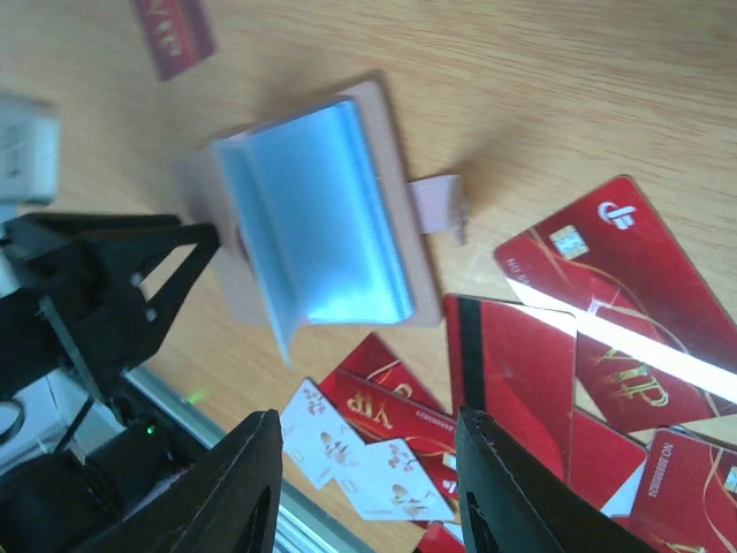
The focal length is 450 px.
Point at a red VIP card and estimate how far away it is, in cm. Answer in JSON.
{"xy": [602, 262], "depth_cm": 15.0}
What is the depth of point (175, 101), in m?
0.25
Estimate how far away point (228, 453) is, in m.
0.07
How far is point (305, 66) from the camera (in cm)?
18.9
